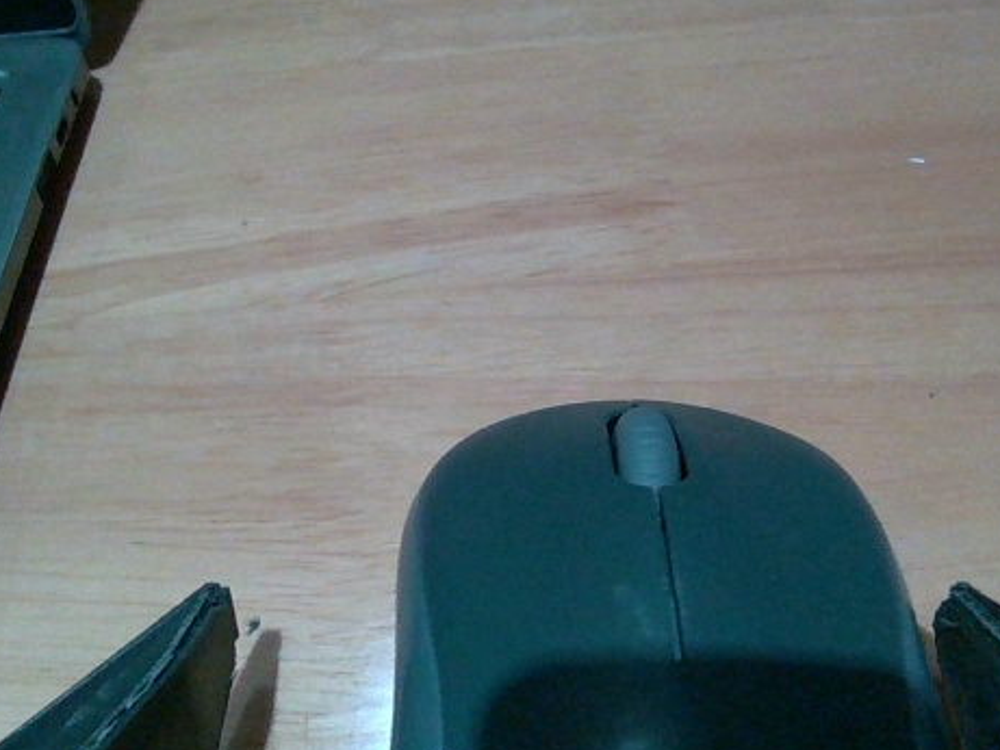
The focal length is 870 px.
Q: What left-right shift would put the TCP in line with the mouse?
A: right by 0.3 inches
